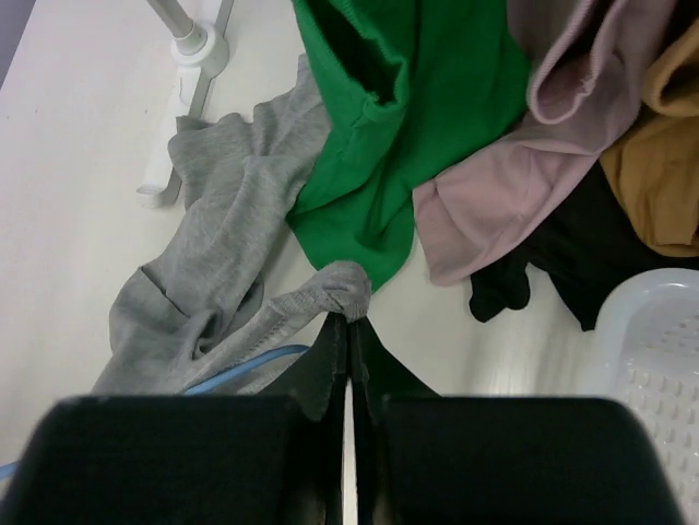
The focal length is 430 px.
Checking: how far is the point at x=680, y=223 from my camera right now? In cm, please.
26.8 centimetres
So how far away from us is the point at x=404, y=377 in this picture? In cm, please.
8.9 centimetres
Estimate the distance between the camera and the point at x=244, y=69. In cm, please.
46.4 centimetres
